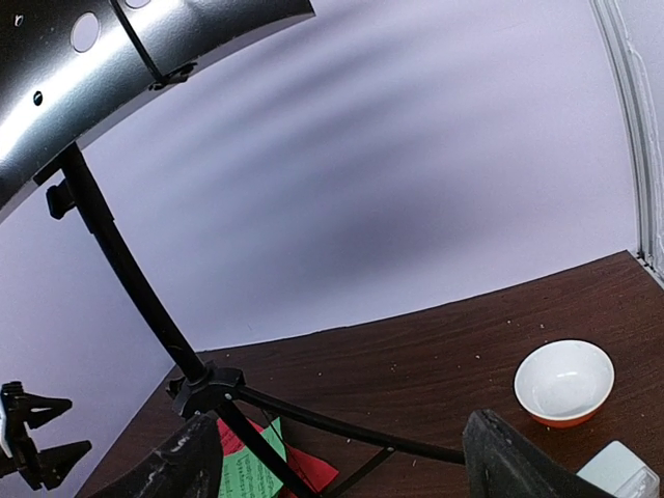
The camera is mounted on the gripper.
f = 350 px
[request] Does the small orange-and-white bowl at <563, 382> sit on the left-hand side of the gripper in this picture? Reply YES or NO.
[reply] NO.
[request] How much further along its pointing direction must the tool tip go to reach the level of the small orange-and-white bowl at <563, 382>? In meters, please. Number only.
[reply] 0.188
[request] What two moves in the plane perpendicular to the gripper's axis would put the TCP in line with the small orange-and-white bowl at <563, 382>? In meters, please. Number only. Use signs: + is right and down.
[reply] (0.272, 0.199)
